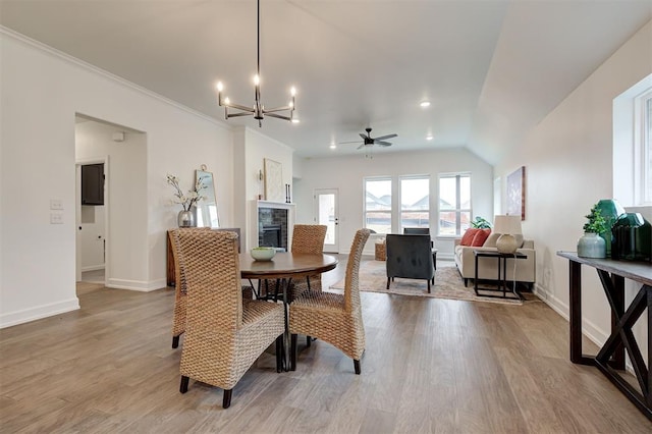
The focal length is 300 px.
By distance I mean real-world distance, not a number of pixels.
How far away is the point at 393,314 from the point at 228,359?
6.76 feet

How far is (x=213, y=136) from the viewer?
550 cm

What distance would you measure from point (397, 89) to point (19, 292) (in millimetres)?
4852

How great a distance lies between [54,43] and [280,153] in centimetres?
438

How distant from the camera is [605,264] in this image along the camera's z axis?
1.75m

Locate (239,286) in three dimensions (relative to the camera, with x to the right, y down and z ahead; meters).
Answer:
(-0.47, 0.38, 1.66)

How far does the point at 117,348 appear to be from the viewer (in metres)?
2.39

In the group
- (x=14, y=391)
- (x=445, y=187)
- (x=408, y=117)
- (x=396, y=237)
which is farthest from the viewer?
(x=445, y=187)

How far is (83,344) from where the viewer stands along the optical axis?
8.09 feet

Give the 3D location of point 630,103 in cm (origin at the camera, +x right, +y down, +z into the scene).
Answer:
(225, -84, 224)

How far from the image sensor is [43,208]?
317 cm

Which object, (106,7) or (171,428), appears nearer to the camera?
(171,428)

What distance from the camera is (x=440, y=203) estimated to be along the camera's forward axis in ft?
26.1

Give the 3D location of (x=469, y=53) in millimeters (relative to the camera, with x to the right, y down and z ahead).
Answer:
(1505, -1720, 3182)

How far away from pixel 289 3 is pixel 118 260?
4164 mm

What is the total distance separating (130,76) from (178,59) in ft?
3.07

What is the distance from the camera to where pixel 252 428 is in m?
1.50

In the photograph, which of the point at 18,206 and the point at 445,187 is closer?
the point at 18,206

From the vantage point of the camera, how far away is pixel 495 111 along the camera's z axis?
451cm

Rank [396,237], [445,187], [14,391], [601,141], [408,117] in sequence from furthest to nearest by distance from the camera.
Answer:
[445,187]
[408,117]
[396,237]
[601,141]
[14,391]

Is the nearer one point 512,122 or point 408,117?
point 512,122

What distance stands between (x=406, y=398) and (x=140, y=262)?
4052 millimetres

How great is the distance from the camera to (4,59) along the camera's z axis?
290 centimetres
